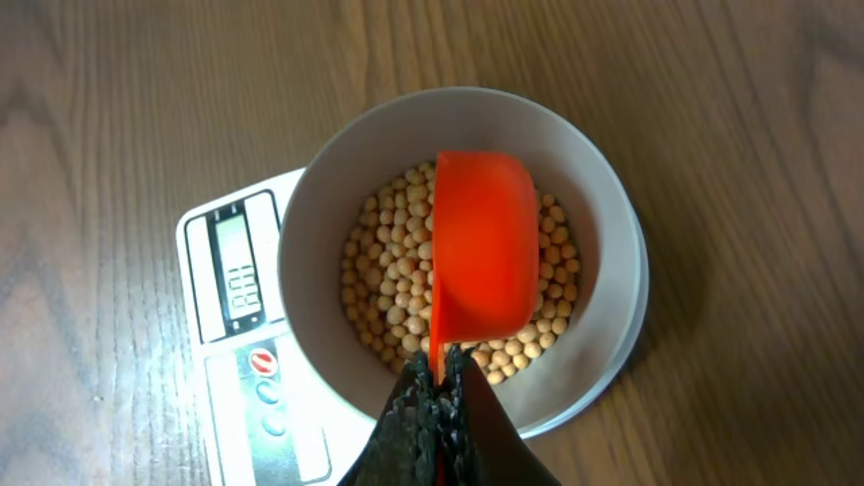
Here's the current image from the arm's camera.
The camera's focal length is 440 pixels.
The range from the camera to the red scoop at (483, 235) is 123 millimeters.
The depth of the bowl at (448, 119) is 169 millimeters.
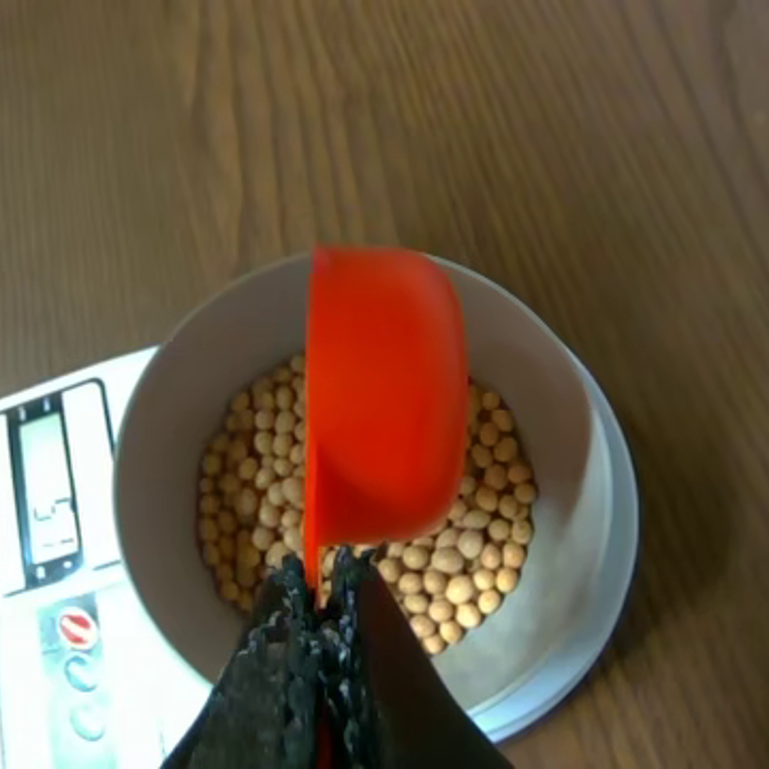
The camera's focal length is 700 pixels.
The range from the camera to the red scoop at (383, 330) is 126 millimeters.
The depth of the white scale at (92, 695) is 218 millimeters.
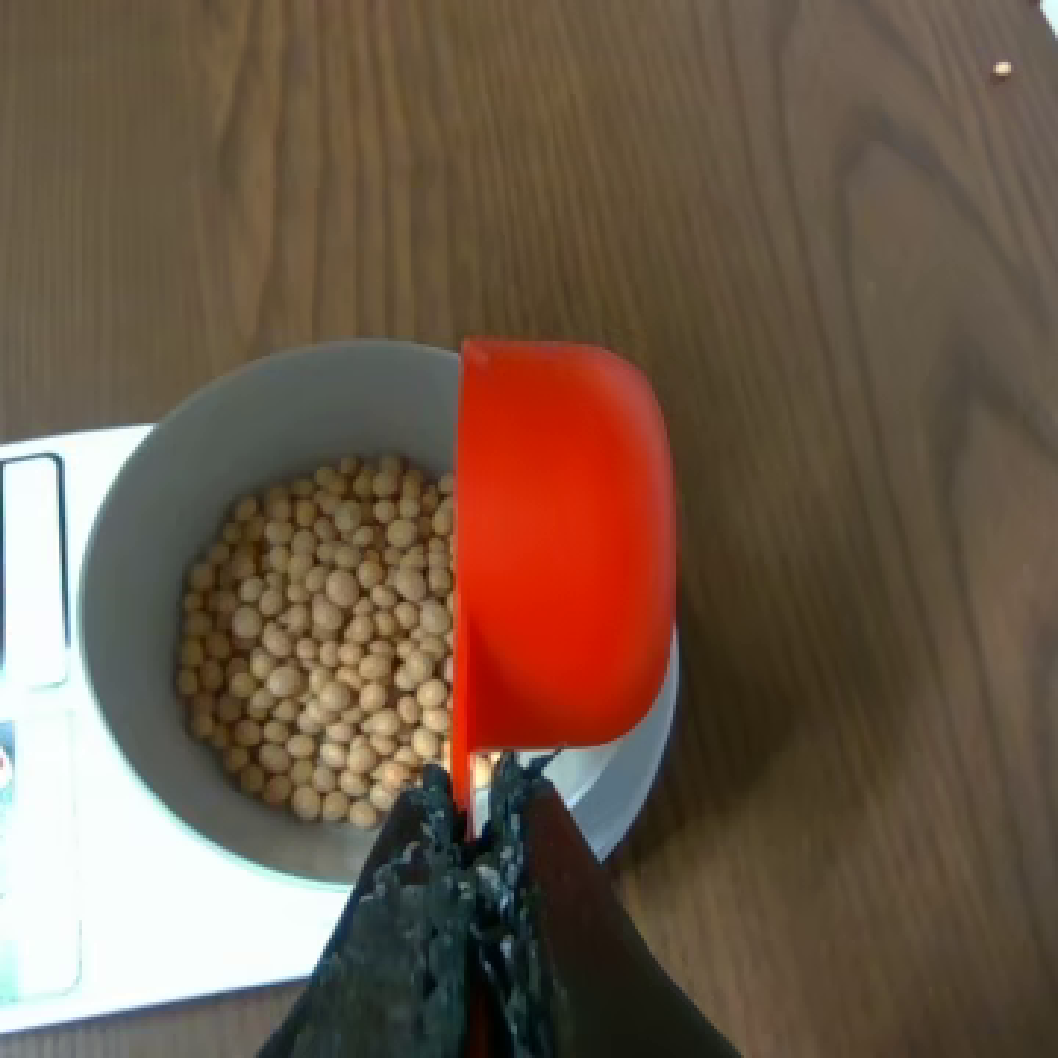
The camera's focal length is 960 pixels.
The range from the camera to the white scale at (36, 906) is 229 millimeters.
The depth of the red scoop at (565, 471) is 125 millimeters.
